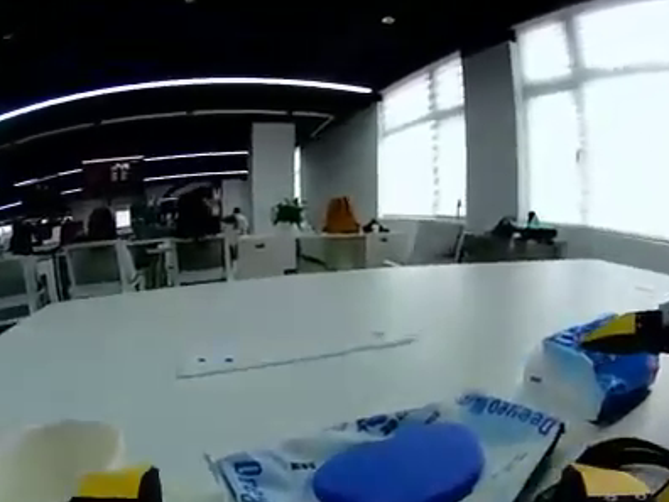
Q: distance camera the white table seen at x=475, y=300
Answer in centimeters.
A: approx. 69 cm
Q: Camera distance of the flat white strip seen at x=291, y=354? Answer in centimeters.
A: approx. 43 cm
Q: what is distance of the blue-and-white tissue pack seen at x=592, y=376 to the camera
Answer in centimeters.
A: approx. 23 cm
